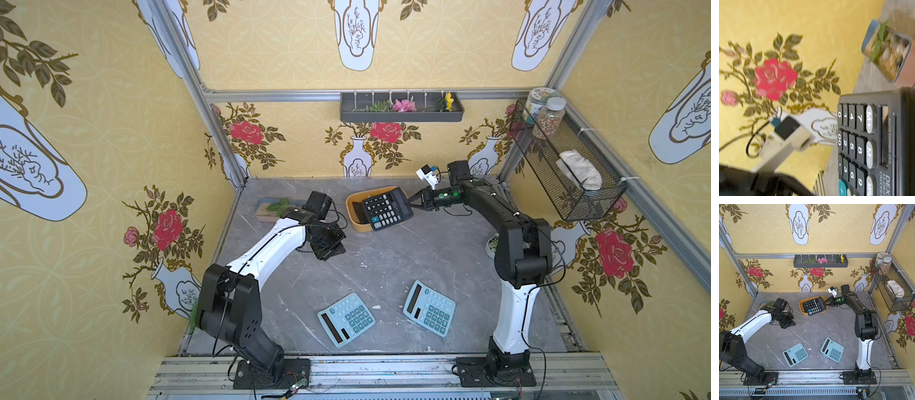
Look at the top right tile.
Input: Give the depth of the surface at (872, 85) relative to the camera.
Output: Roughly 0.586 m.
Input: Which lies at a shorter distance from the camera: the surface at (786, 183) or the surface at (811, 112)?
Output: The surface at (786, 183).
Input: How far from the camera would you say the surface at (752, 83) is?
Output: Roughly 0.782 m.
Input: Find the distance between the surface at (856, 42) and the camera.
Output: Roughly 0.773 m.
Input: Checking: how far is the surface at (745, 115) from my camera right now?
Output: Roughly 0.811 m.
